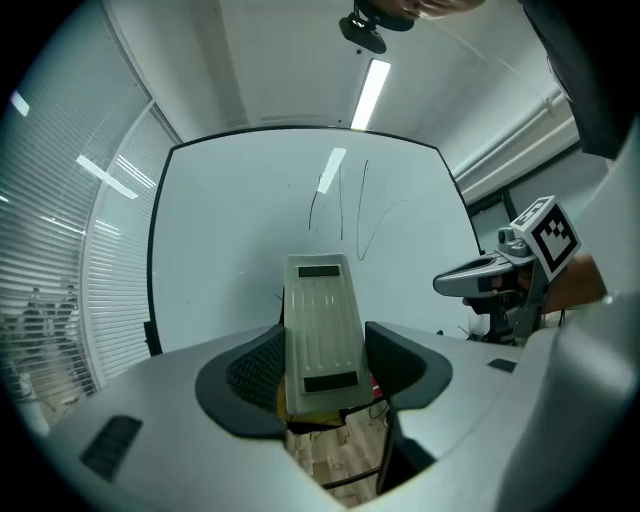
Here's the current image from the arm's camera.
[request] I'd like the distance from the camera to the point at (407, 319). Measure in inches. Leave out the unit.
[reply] 14
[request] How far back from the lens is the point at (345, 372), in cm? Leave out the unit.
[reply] 9
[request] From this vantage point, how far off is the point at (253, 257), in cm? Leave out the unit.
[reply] 33
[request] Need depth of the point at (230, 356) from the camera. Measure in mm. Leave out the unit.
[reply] 59
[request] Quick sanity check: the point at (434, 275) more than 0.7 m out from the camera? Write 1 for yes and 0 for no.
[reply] 0
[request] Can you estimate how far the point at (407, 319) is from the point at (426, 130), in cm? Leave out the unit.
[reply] 228
